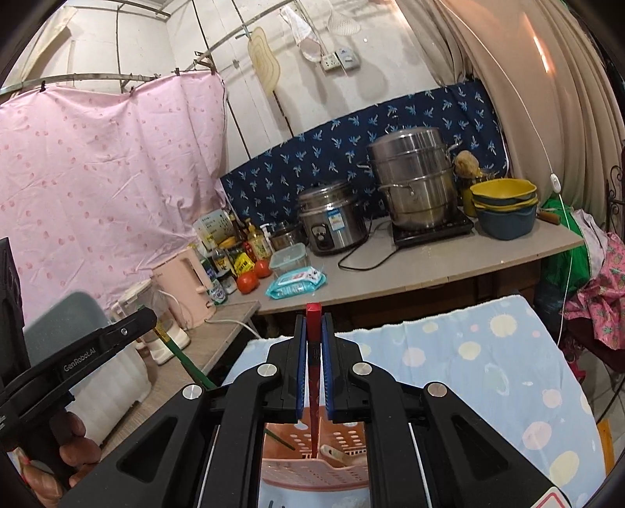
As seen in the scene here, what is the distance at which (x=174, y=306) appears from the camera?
2.257 feet

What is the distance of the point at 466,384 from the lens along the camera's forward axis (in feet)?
0.956

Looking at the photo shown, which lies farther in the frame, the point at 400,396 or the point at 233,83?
the point at 233,83

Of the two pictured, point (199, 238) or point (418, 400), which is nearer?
point (418, 400)

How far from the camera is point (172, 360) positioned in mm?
566

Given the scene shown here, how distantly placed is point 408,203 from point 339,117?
551 mm

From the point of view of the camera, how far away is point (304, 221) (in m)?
0.939

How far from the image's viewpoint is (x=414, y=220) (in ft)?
2.423

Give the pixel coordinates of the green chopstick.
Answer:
[187,361]

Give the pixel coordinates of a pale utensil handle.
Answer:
(332, 453)

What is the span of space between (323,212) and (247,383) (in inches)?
33.11

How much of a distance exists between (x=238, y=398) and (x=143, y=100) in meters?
1.342

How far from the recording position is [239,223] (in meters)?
1.268

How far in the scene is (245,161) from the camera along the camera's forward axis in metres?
1.268

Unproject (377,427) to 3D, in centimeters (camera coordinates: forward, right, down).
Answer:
(5.0, 1.6, 4.2)

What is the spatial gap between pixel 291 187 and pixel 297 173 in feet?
0.258

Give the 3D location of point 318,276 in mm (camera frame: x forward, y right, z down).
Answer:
(752, 14, 42)

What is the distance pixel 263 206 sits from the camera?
128.1 centimetres

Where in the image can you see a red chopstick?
[313, 390]

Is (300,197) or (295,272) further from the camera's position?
(300,197)

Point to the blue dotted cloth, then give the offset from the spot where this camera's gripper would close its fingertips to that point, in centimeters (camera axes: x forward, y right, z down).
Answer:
(488, 359), offset (17.9, 29.5, 12.8)
